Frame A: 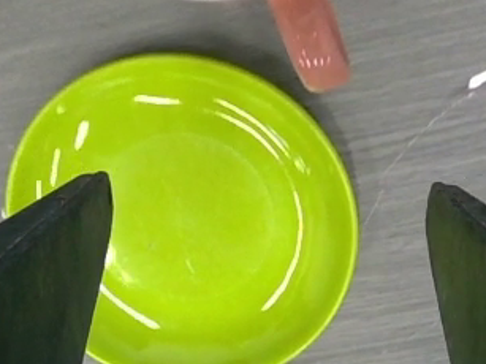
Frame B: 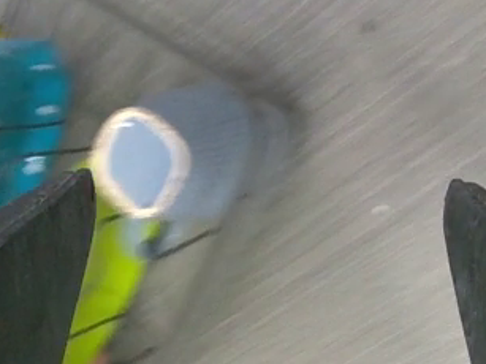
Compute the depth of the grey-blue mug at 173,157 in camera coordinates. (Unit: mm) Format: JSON {"estimate_mm": 280}
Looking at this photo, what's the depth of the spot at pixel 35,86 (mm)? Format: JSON {"estimate_mm": 395}
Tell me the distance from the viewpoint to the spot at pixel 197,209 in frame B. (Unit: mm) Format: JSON {"estimate_mm": 306}
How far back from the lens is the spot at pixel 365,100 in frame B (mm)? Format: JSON {"estimate_mm": 355}
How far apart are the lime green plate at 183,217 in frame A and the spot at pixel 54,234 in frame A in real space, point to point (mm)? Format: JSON {"estimate_mm": 190}
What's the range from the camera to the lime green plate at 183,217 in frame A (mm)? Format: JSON {"estimate_mm": 306}
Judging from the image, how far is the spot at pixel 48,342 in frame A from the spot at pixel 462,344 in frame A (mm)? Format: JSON {"estimate_mm": 71}
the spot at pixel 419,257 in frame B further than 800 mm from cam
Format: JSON {"estimate": false}
